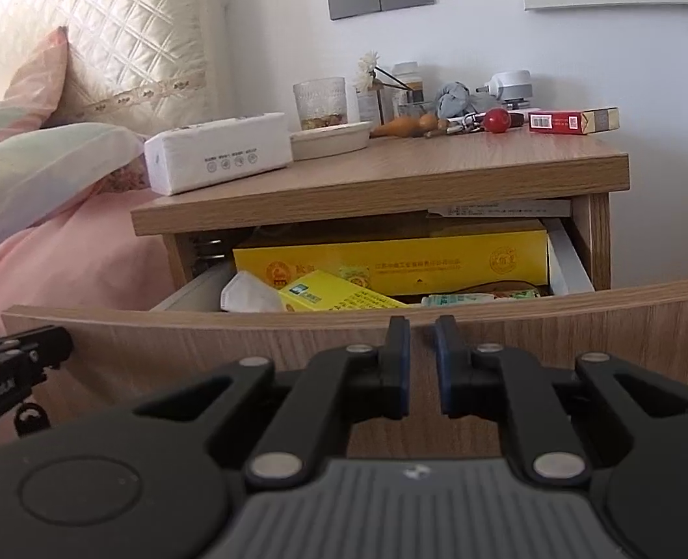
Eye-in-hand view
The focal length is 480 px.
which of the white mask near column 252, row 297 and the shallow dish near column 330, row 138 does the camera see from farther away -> shallow dish
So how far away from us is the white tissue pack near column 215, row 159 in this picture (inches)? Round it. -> 18
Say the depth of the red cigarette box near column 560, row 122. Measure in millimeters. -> 415
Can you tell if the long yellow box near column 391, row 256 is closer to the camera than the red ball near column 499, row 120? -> Yes
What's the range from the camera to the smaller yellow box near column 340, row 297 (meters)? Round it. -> 0.33
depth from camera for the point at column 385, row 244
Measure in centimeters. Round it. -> 40
